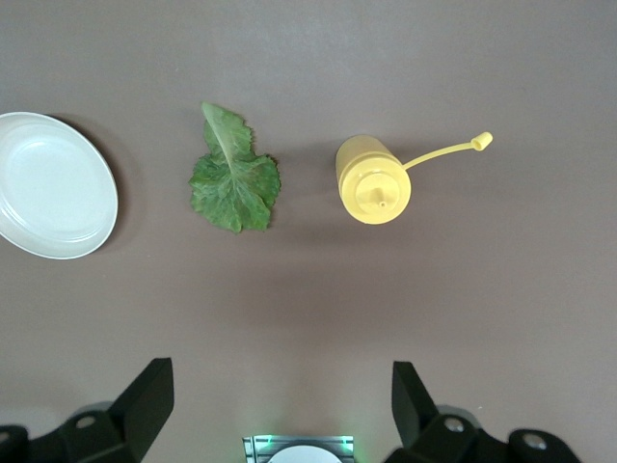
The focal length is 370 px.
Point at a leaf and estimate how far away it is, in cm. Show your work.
Position in the image: (234, 182)
Endpoints: (227, 228), (244, 123)
Apparent size = √((244 − 227)² + (228 − 123)²) = 106 px
Real size ≈ 14.2 cm
Distance from the camera = focal length × real size / apparent size = 370 × 14.2 / 106 = 49.6 cm
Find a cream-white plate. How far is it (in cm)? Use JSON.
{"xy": [59, 195], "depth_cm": 51.2}
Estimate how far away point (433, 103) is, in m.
0.452
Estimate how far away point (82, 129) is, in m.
0.482
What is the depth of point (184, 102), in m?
0.466
